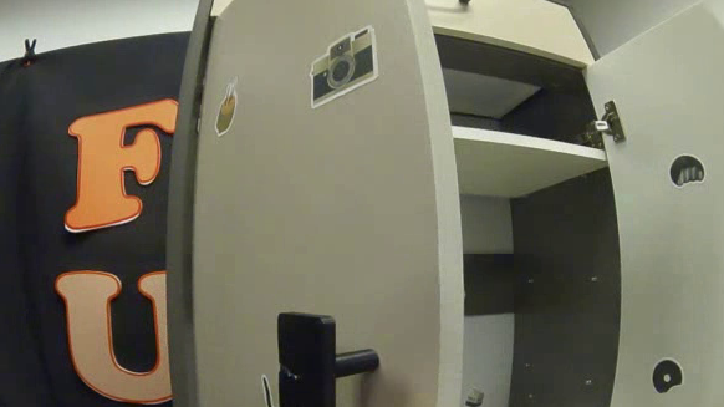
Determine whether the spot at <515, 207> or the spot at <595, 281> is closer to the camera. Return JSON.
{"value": "spot at <595, 281>"}
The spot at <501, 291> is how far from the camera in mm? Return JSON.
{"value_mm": 520}
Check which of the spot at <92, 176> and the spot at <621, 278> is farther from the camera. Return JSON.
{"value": "spot at <92, 176>"}
